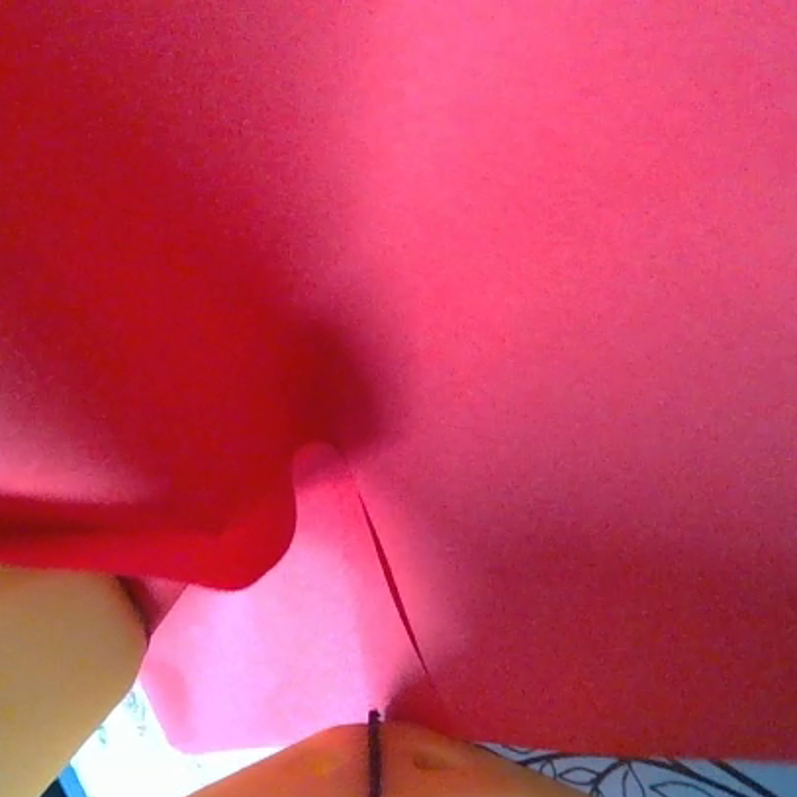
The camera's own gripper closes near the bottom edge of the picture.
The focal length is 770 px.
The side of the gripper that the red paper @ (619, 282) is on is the right.
